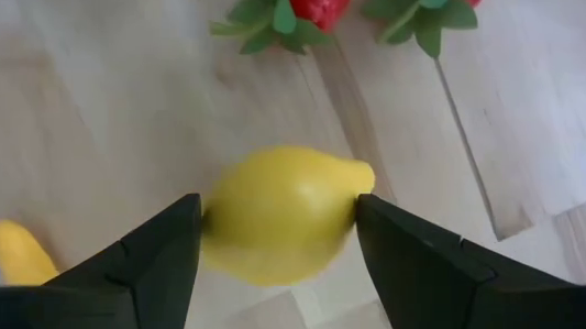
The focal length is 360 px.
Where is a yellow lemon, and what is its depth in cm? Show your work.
Location: (279, 206)
Edge pixels: (245, 278), (313, 150)
Apparent size = sqrt((313 - 245)^2 + (278 - 150)^2) = 145 px
Real size ≈ 4.4 cm
Depth = focal length * real size / apparent size = 360 * 4.4 / 145 = 10.9 cm
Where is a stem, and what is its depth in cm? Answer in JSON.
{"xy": [408, 13], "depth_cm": 11.0}
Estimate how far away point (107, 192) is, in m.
0.134
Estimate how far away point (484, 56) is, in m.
0.140
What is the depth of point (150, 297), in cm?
6.4
